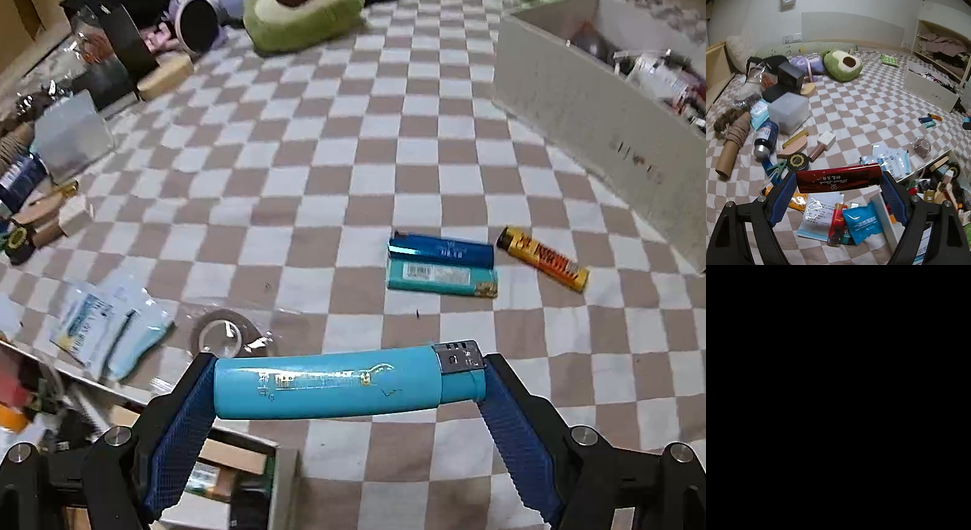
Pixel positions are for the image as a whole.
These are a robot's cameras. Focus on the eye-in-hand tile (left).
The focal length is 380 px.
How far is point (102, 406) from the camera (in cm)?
21.4
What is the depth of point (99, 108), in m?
0.43
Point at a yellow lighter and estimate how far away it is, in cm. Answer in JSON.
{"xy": [543, 260], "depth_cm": 26.3}
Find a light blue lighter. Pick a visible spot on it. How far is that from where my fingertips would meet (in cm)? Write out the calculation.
Where the fingertips would meet: pixel (355, 363), depth ~ 12.9 cm
Light blue lighter: pixel (342, 383), depth ~ 10.4 cm
Forward = object depth - fingertip depth = 10.4 - 12.9 = -2.5 cm
Right of the fingertips ~ -0.4 cm
Down from the fingertips ~ -0.1 cm
Straight-line distance = sqrt(forward**2 + right**2 + down**2) = sqrt((-2.5)**2 + (-0.4)**2 + (-0.1)**2) = 2.5 cm
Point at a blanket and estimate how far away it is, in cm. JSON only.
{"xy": [348, 112], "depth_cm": 38.6}
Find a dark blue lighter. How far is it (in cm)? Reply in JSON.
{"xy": [441, 252], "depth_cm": 27.5}
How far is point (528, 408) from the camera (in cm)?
8.3
